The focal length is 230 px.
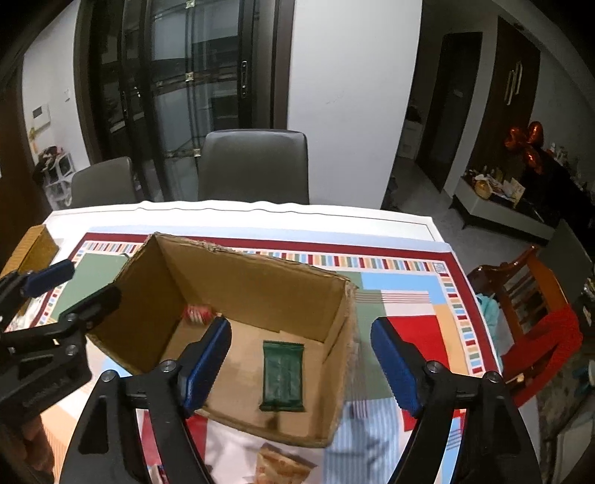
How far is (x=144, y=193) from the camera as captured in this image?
147.9cm

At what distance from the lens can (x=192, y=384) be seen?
64mm

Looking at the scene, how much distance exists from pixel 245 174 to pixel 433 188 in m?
2.471

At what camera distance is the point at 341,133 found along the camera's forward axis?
1046 millimetres

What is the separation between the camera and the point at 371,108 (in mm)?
931

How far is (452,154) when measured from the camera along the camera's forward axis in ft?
6.570

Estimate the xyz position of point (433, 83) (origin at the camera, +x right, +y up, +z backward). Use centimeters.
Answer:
(180.8, 235.8, -207.6)

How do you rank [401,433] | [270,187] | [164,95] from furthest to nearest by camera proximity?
1. [164,95]
2. [270,187]
3. [401,433]

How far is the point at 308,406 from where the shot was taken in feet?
0.794

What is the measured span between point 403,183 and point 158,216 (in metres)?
2.487

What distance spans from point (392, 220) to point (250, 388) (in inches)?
19.01

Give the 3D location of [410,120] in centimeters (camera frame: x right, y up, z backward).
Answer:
(154.3, 190.4, -254.9)

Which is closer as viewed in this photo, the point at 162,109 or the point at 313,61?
the point at 313,61

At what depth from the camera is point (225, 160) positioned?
70.8 cm

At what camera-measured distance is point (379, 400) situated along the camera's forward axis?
0.827 feet

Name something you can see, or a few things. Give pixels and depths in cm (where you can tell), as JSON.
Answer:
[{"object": "dark green packet", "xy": [282, 376], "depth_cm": 25.4}, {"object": "tan snack packet", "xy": [282, 465]}, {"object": "red wooden chair", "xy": [535, 317]}]

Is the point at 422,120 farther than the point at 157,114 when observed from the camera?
Yes

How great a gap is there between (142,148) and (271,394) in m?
1.796
